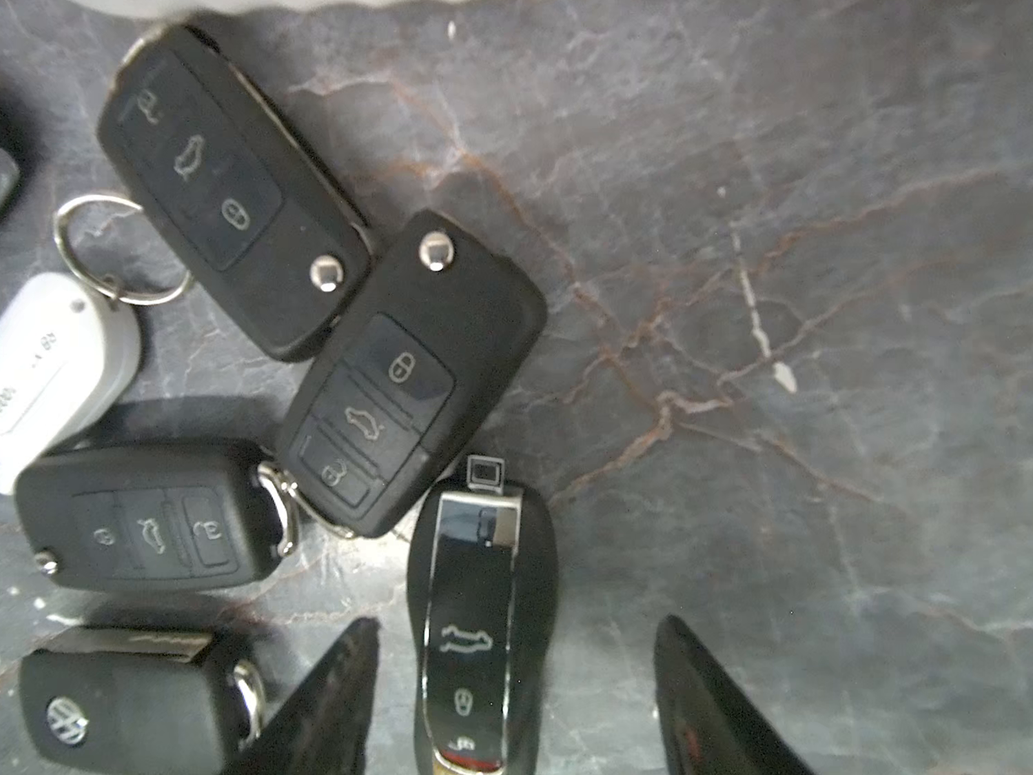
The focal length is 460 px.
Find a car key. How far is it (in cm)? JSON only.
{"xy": [409, 376], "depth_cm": 8.8}
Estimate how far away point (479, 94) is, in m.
0.09
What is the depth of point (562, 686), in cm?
11.1
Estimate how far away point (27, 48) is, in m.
0.11
